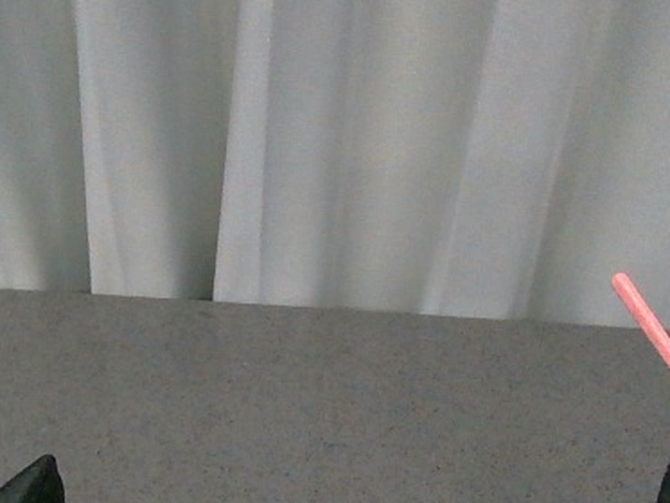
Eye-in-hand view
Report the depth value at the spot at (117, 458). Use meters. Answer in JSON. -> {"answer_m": 0.494}
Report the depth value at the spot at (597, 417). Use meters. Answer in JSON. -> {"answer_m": 0.575}
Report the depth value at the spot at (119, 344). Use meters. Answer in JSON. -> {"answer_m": 0.636}
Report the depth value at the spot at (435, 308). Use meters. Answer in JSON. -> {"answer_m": 0.721}
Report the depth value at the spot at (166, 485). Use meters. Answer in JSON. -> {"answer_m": 0.473}
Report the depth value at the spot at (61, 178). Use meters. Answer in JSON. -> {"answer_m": 0.689}
